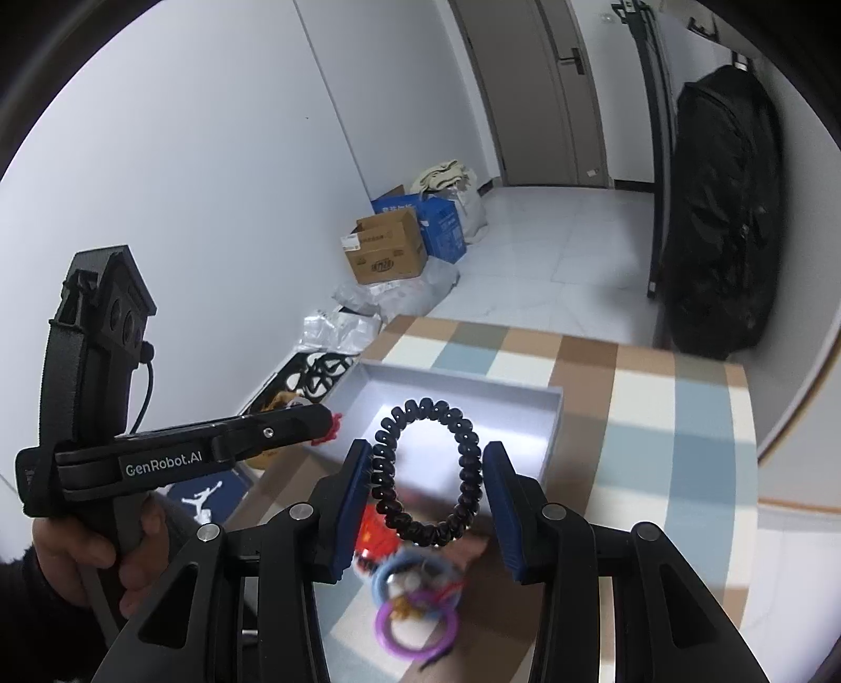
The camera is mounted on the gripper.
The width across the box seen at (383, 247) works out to 28.7 cm.
